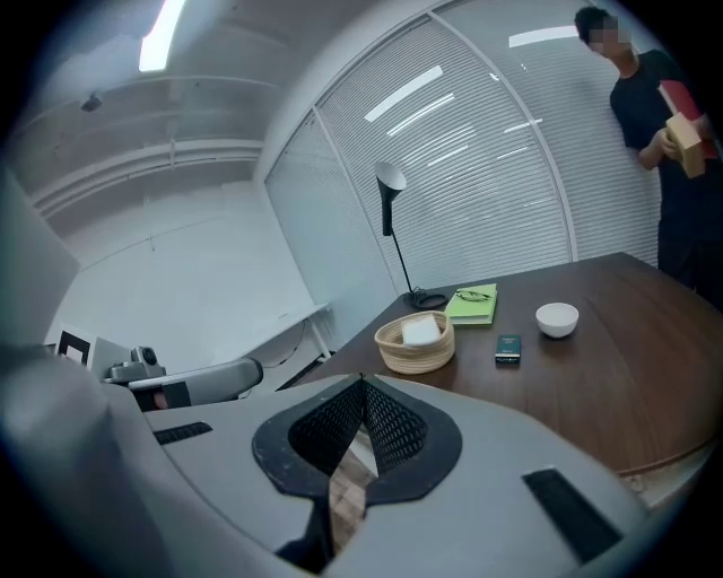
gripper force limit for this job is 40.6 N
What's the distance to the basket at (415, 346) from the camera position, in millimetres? 337 millimetres or so.
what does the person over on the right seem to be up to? holding or carrying some books
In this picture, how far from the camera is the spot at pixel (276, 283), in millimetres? About 1720 millimetres.
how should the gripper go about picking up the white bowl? grip the rim gently, keep it level
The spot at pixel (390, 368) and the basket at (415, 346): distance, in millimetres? I get 123 millimetres.
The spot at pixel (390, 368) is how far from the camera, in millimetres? About 415 millimetres from the camera.
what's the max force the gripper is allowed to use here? 40.6 N
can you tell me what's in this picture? a fisheye view over a gripper shows a dark wooden table with a woven basket, a lamp, a green book with glasses on it, a small dark box-like item and a white bowl, with a person holding books on the right.
